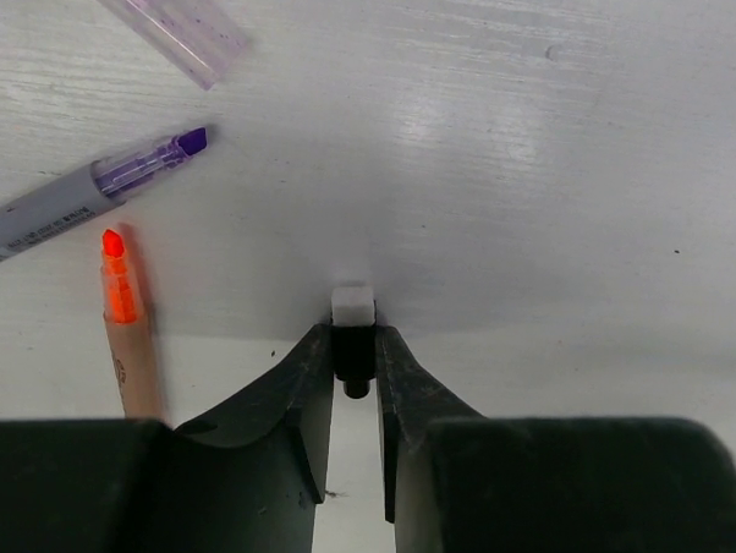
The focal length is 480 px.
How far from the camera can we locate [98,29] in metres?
0.09

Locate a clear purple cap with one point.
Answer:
(175, 25)

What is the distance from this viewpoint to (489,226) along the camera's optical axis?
12.9 cm

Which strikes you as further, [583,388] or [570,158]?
[583,388]

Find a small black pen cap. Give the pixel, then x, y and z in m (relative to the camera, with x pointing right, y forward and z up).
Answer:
(353, 366), at (-0.004, 0.141, -0.027)

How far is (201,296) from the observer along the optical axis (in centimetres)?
13.6

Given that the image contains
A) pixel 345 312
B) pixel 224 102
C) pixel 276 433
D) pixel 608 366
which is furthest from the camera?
pixel 608 366

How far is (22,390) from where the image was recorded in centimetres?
15.4

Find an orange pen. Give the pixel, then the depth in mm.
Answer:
(128, 338), 132 mm

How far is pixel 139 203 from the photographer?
4.60 inches

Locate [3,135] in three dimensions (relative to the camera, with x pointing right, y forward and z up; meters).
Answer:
(-0.080, 0.104, 0.031)

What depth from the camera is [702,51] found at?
10.5cm

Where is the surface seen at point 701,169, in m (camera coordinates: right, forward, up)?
(0.087, 0.123, 0.028)

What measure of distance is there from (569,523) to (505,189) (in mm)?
103

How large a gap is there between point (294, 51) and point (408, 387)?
0.07 m

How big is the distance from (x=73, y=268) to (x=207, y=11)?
76 millimetres

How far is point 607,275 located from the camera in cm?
14.3

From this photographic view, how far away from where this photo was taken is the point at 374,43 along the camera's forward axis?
99 mm

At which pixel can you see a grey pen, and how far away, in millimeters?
(77, 202), 108 millimeters

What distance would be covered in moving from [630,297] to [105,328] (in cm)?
16.1

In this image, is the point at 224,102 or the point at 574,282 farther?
the point at 574,282
